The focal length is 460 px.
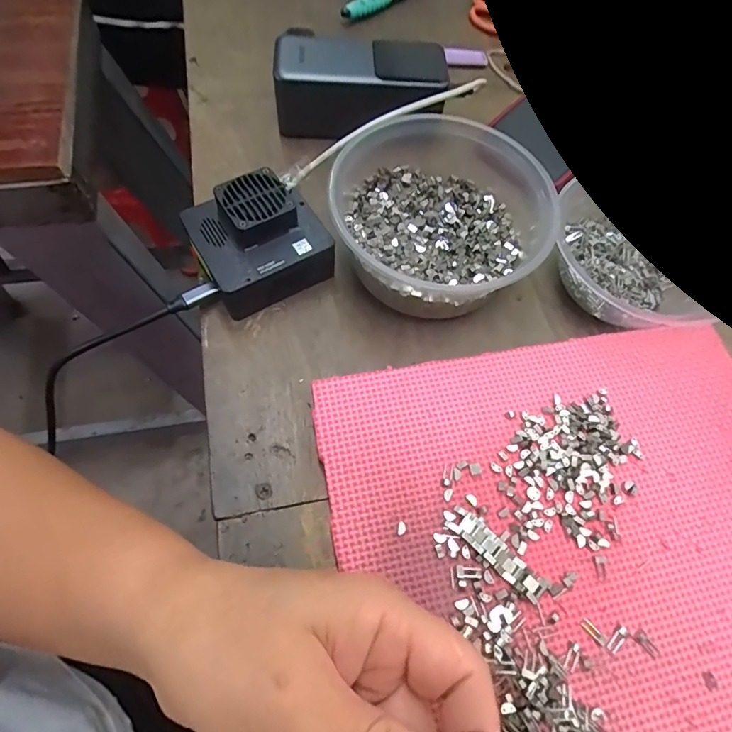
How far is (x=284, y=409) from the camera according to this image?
0.275 metres

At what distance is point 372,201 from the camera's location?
0.308 metres

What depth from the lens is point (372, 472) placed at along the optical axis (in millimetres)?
249

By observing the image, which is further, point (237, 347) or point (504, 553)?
point (237, 347)

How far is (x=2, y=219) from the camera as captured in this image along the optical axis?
434mm

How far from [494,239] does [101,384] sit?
934 millimetres

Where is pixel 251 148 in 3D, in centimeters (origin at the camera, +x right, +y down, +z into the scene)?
(-9.3, -17.6, 37.3)

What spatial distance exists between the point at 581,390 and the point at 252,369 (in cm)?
20.0

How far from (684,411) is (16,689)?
17.07 inches

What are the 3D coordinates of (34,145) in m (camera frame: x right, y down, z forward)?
(-0.290, -0.192, 0.402)

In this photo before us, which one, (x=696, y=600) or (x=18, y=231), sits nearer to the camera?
(x=696, y=600)

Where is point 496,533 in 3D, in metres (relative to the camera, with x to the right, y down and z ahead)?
(0.068, 0.087, 0.239)

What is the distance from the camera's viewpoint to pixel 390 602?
0.154m

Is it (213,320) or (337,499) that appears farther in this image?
(213,320)

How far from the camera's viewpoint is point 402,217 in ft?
1.029

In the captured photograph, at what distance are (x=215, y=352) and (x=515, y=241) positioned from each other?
20.7cm

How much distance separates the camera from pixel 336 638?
0.147 metres

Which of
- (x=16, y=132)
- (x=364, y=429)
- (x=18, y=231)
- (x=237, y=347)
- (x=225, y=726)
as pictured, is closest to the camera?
(x=225, y=726)

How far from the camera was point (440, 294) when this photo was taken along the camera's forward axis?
272 mm

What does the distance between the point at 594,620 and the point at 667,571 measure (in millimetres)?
50

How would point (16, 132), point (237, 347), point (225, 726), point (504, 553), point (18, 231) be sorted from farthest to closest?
1. point (18, 231)
2. point (16, 132)
3. point (237, 347)
4. point (504, 553)
5. point (225, 726)

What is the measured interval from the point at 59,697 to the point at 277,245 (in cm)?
30.7

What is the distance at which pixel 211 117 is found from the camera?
1.240 ft
